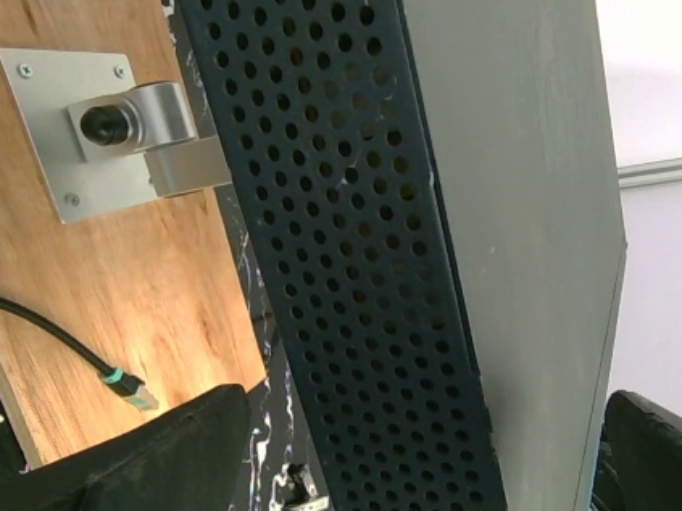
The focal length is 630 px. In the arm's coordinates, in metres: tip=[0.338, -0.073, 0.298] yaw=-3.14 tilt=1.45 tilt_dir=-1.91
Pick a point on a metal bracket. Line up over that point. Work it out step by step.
Metal bracket: at (118, 145)
Going straight down, the gripper lands at: (426, 403)
Offset right in the image: about 0.099 m (measured parallel to the ground, though from here the point appears left of the landing spot)
Offset up in the image: about 0.195 m
Image right, in the arm's axes = (cos(yaw), sin(yaw)) = (cos(-3.14), sin(-3.14)) = (-1.000, -0.002)
Image up, in the arm's axes = (-sin(yaw), cos(yaw)) = (0.002, -1.000)
Move = offset right * image right + offset up * image up = 0.099 * (-1.000, -0.002) + 0.195 * (0.002, -1.000) = (-0.099, -0.195) m
Target = tip + move = (0.338, -0.073) + (-0.099, -0.195) = (0.239, -0.268) m
Length of the move = sqrt((-0.099)^2 + (-0.195)^2) = 0.219 m
Lined up already (within 0.02 m)? 0.219 >= 0.02, so no
